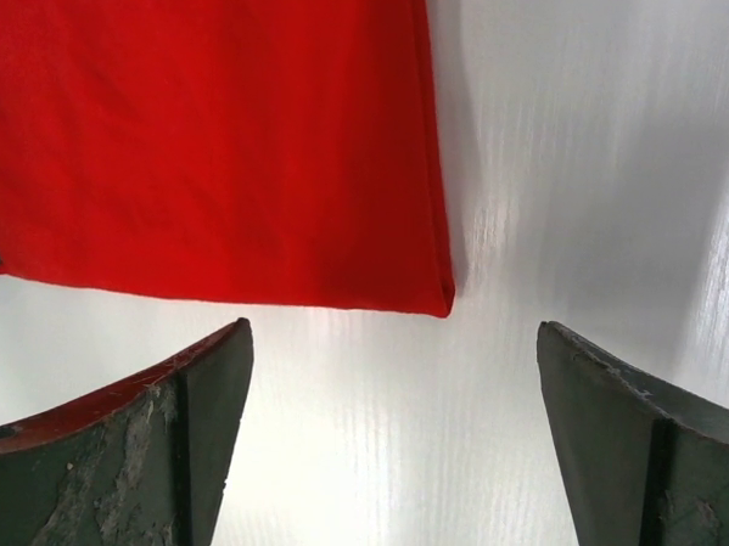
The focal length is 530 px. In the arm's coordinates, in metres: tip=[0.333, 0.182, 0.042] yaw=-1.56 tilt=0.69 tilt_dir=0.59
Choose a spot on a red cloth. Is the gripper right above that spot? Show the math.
Red cloth: at (166, 117)
Where the gripper would land: (423, 305)
Gap right in the image ≈ -0.094 m
Gap up in the image ≈ 0.057 m
Image right, in the arm's axes = (cos(yaw), sin(yaw)) = (cos(-1.56), sin(-1.56)) = (0.011, -1.000)
Image up, in the arm's axes = (-sin(yaw), cos(yaw)) = (1.000, 0.011)
Move = gap right × image right + gap up × image up = -0.094 × (0.011, -1.000) + 0.057 × (1.000, 0.011) = (0.056, 0.095) m
New position = tip + move = (0.333, 0.182) + (0.056, 0.095) = (0.389, 0.277) m
Length of the move = √(0.056² + 0.095²) = 0.110 m
Lined up (within 0.02 m)? 0.110 ≥ 0.02, so no
